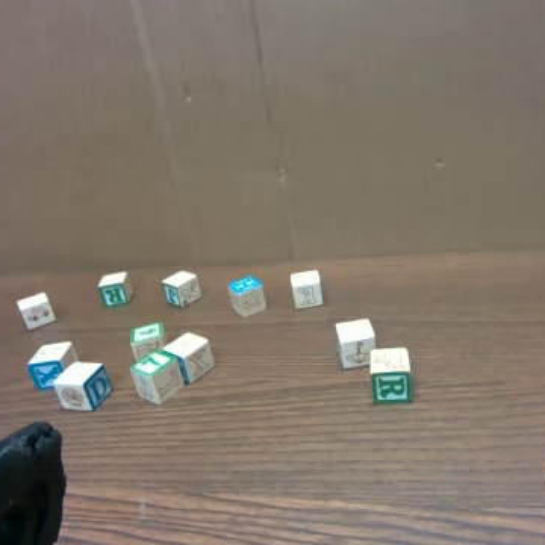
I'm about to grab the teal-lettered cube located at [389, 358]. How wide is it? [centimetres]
3.0 cm.
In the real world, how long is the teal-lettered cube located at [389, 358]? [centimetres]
4.2 cm.
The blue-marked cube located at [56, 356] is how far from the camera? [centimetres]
45.6 cm.
